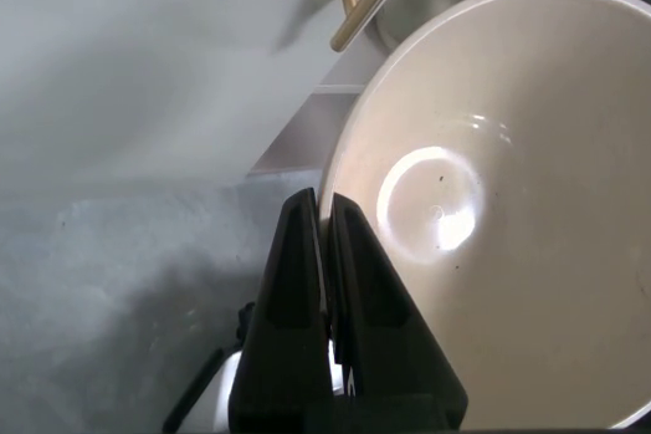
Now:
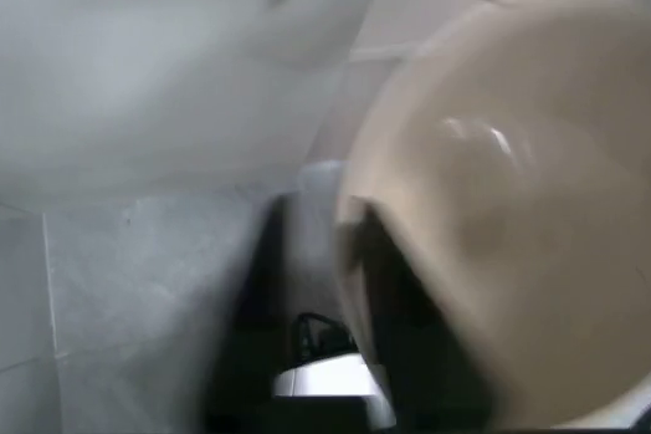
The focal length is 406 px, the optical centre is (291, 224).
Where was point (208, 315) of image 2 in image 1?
[144, 315]
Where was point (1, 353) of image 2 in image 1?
out of view
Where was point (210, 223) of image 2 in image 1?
[148, 227]
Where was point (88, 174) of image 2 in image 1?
[57, 172]
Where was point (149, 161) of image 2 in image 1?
[120, 162]
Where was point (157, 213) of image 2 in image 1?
[94, 216]
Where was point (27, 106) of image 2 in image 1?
[51, 106]
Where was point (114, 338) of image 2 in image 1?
[45, 343]
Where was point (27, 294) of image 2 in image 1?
out of view
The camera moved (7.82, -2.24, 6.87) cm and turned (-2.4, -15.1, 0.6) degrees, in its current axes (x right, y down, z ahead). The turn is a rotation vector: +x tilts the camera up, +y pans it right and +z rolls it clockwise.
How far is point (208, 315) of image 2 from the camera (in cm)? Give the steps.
Match in image 1: (144, 315)
Lens distortion: small
Corrected for the turn = (144, 315) rotated by (2.4, 15.1, -0.6) degrees = (258, 294)
Shift in x = 258 - 208 = 50 px
Pixels from centre = 258 - 291 = -33 px
Depth = (focal length × move right - pixels from centre × move ahead) / shift = (406 × 7.82 - (-33) × 6.87) / 50 = (3174.92 - (-226.71)) / 50 = 3401.63 / 50 = 68.0 cm
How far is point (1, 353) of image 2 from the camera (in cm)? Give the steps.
Match in image 1: out of view, so can't triangulate
Estimated depth ≈ 51.2 cm
